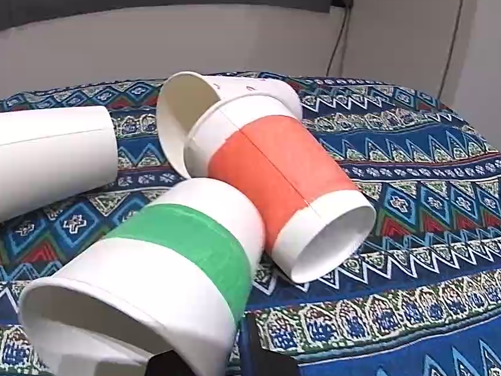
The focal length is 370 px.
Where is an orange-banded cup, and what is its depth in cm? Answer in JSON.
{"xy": [275, 179], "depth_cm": 16.2}
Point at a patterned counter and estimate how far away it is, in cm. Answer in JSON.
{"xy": [483, 315], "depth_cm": 16.8}
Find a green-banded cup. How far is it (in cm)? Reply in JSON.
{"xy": [168, 268], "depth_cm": 9.9}
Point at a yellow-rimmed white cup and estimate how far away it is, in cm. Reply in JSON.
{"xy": [38, 167], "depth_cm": 18.7}
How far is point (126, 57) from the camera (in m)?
0.938
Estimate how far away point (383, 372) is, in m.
0.148
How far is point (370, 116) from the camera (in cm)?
33.5
